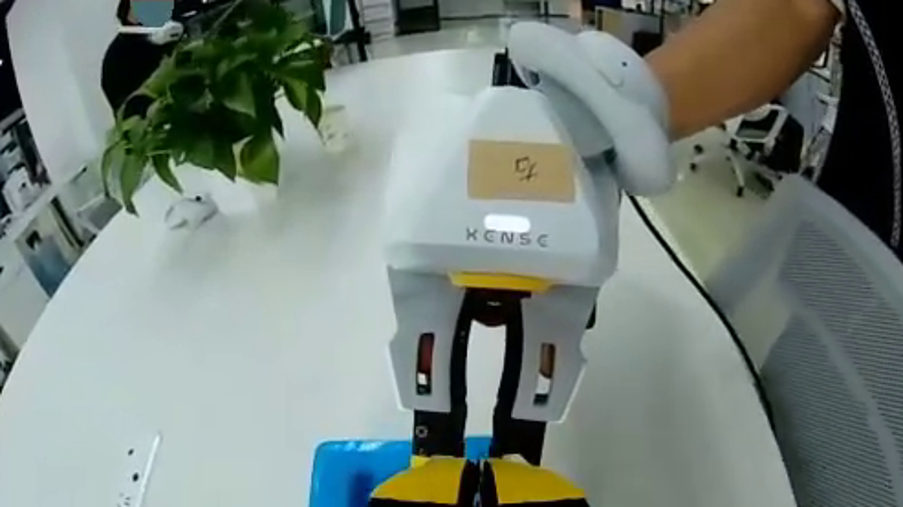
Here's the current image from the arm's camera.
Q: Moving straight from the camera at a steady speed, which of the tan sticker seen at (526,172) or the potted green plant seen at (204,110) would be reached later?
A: the potted green plant
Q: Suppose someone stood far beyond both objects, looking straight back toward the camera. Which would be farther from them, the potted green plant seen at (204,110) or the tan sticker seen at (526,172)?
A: the tan sticker
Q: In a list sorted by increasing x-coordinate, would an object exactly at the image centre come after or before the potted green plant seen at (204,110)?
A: after
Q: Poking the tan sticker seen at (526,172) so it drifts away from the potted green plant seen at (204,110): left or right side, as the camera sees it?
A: left
